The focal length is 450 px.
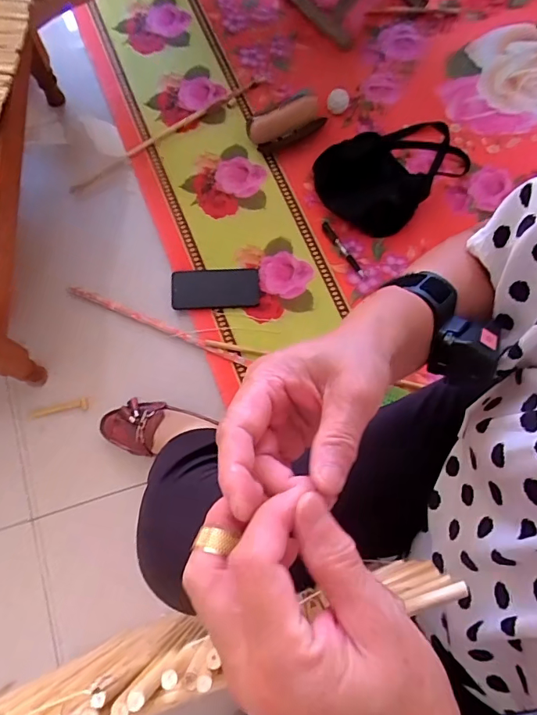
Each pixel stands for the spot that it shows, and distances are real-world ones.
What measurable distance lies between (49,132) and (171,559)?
1.00m

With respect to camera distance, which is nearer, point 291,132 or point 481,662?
point 481,662

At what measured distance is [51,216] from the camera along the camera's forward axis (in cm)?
89.0

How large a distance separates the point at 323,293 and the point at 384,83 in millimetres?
468

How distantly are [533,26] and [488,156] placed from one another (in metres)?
0.35

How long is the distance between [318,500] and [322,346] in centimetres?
9.0

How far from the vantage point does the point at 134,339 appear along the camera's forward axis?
2.656 feet

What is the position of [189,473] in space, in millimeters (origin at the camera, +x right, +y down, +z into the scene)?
(-70, 104, 398)

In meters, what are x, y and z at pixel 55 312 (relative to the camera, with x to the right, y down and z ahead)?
(-0.380, -0.079, 0.812)

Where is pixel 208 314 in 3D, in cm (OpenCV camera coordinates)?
(-11.0, -7.8, 82.9)

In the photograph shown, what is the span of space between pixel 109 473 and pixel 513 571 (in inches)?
26.44

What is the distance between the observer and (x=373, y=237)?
0.87 meters

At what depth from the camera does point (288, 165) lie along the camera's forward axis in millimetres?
887

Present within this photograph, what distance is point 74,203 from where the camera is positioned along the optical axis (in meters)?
0.93

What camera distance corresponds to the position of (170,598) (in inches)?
13.00

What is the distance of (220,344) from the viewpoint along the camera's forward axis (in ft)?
2.66

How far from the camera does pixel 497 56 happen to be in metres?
0.99

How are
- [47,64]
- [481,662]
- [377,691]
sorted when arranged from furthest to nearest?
[47,64] > [481,662] > [377,691]

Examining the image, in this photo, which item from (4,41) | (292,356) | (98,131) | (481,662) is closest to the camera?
(292,356)

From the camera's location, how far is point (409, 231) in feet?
2.85

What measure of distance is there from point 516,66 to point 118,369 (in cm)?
103.9

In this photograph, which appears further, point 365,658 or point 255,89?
point 255,89
